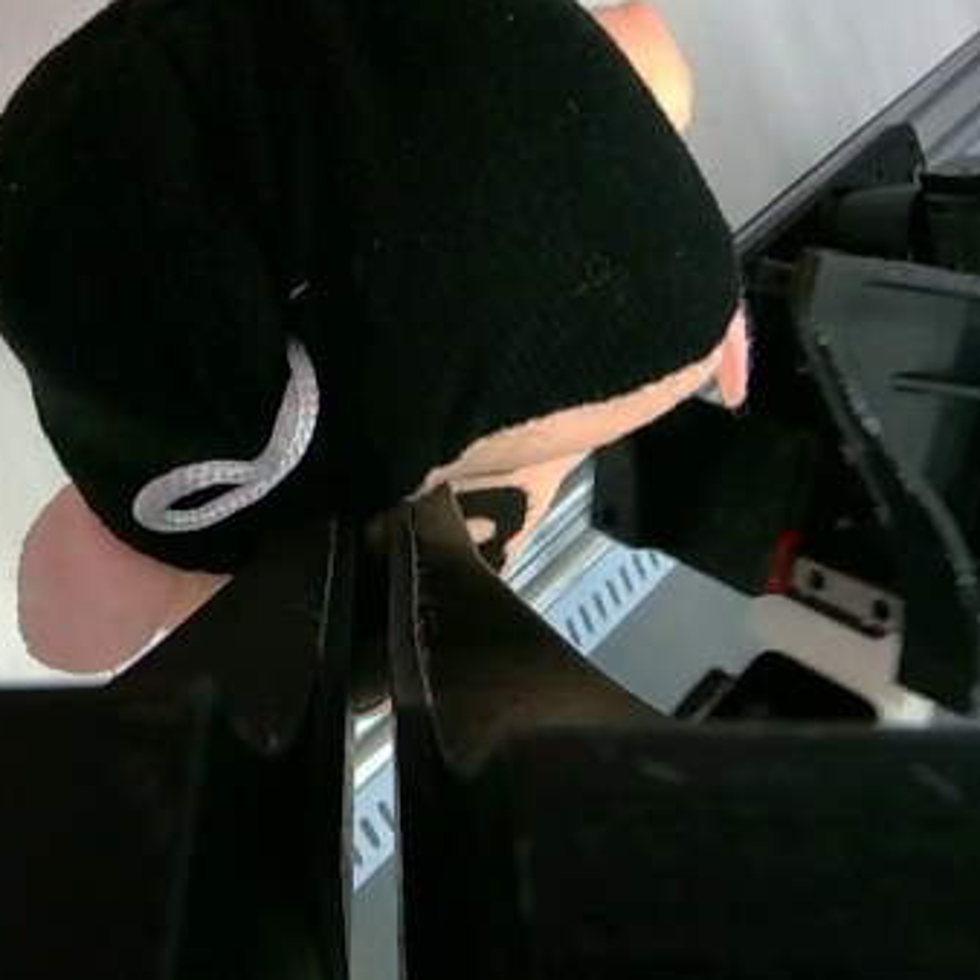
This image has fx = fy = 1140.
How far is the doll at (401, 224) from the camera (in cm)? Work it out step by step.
Actual size ≈ 8.2 cm
Opposite edges: (1, 330), (685, 150)
Size in pixels = sqrt((685 - 1)^2 + (330 - 150)^2) = 707 px
Distance from the camera = focal length * actual size / size in pixels = 1140 * 8.2 / 707 = 13.2 cm
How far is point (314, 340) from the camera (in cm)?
12.2
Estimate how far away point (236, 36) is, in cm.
12.4
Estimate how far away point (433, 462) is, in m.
0.123
